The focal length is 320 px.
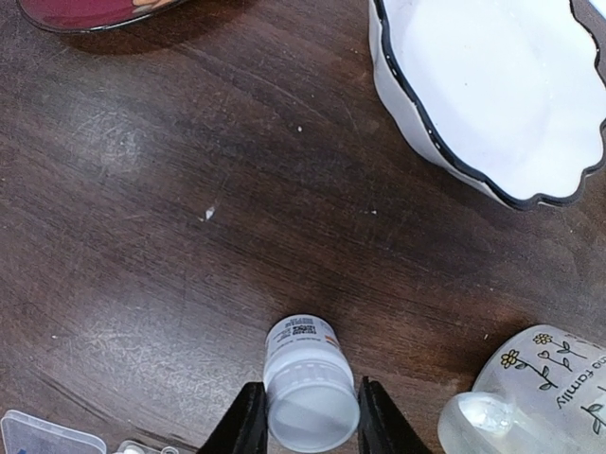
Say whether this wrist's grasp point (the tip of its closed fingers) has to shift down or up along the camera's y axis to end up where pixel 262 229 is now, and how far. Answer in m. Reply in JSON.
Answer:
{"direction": "up", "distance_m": 0.052}

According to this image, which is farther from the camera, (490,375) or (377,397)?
(490,375)

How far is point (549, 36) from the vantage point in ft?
0.39

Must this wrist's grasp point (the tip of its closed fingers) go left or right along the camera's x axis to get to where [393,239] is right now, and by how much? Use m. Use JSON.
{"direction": "right", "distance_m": 0.038}

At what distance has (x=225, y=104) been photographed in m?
0.13

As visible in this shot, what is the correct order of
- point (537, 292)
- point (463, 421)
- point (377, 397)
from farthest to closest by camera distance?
point (537, 292)
point (463, 421)
point (377, 397)

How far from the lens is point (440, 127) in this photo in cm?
13.5

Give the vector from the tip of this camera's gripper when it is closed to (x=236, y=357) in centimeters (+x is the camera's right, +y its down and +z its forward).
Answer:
(-3.5, 0.8, 4.7)

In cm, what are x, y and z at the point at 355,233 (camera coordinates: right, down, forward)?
(2.1, 0.4, 14.3)

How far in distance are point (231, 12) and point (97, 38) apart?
0.07 m

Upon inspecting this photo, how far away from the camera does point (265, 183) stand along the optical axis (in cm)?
13.6

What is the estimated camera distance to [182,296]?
0.14 metres

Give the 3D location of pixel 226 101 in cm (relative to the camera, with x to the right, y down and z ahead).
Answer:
(-3.6, -5.4, 13.2)

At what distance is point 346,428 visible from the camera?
0.273 feet

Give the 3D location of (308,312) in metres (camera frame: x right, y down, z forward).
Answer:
(0.000, 0.040, 0.142)

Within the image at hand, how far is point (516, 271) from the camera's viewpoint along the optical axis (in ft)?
0.51

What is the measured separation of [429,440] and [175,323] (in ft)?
0.54

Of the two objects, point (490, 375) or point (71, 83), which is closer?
point (71, 83)

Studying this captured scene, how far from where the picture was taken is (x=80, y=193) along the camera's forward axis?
0.13 m

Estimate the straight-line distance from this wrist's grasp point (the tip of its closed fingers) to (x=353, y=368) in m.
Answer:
0.06

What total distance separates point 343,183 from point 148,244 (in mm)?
92

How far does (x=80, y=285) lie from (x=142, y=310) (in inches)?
1.42

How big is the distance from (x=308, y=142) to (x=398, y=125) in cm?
4.2

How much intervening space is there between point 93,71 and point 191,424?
0.19m

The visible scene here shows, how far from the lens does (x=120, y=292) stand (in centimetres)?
13.1

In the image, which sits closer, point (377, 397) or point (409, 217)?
point (377, 397)

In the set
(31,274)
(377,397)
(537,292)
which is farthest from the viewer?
(537,292)
